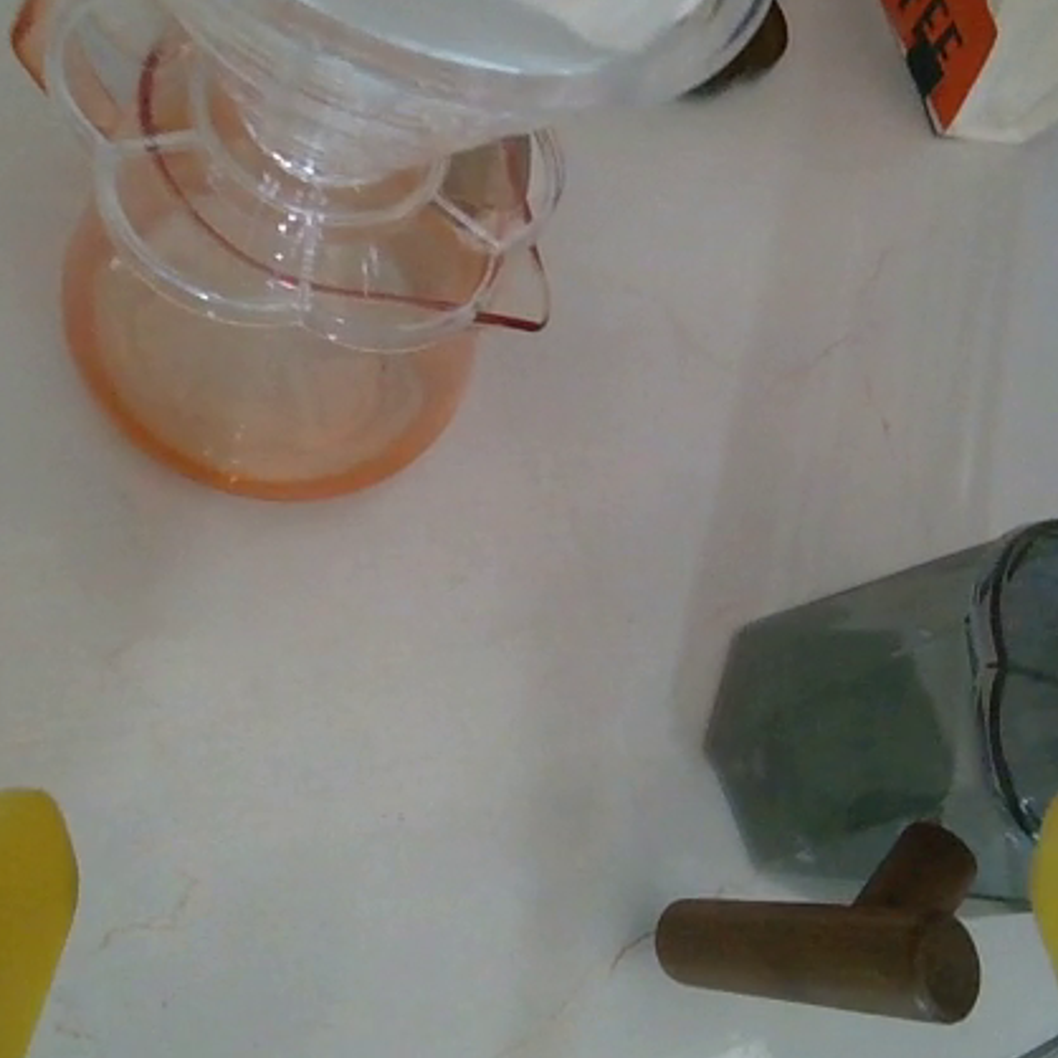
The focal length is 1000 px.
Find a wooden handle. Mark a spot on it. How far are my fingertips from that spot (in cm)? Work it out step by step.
Where the fingertips would meet: at (554, 842), depth ≈ 9.4 cm
Wooden handle: at (866, 960), depth ≈ 18.6 cm
Ahead = object depth − fingertip depth = 18.6 − 9.4 = 9.2 cm
Right of the fingertips ≈ 6.0 cm
Down from the fingertips ≈ 5.7 cm
Distance = √(ahead² + right² + down²) = √(9.2² + 6.0² + 5.7²) = 12.4 cm
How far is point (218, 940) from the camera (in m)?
0.217
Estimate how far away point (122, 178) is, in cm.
17.2
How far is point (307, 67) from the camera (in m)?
0.118
